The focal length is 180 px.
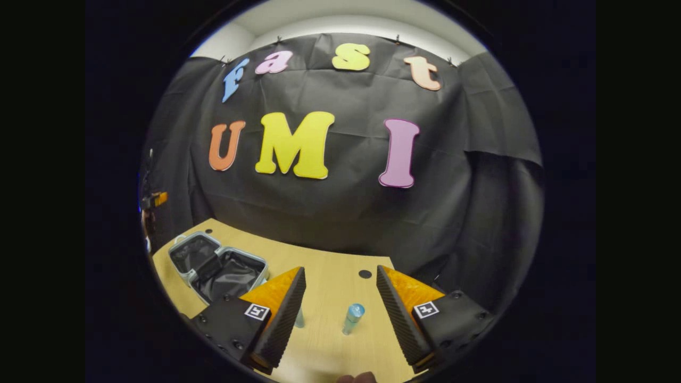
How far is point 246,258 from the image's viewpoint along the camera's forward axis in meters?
0.48

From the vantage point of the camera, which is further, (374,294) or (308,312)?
(374,294)

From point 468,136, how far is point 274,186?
998 millimetres

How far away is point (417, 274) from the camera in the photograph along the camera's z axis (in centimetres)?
75.7

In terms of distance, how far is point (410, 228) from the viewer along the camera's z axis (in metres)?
0.70

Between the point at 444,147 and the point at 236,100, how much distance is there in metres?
1.11

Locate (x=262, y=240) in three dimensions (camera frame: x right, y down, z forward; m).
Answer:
(-0.394, 0.254, 0.739)

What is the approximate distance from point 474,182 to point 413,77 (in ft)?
2.21

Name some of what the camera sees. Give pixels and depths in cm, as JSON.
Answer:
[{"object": "wooden table", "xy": [330, 288], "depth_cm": 50.0}, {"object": "pale blue suitcase", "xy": [218, 268], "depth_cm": 41.2}, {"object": "small blue skin care bottle", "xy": [353, 318], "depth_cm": 25.2}]

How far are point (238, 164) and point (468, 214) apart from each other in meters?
1.18

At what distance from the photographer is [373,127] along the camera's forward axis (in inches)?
24.15

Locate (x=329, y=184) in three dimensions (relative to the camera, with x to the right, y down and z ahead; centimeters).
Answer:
(-5.2, -4.3, 66.2)

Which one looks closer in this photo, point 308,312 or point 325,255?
point 308,312

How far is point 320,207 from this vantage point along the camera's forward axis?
686 mm

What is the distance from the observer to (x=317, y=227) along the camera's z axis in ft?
2.36

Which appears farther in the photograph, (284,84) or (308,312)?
(284,84)

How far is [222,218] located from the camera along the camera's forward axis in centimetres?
76.3

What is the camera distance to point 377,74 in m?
0.59
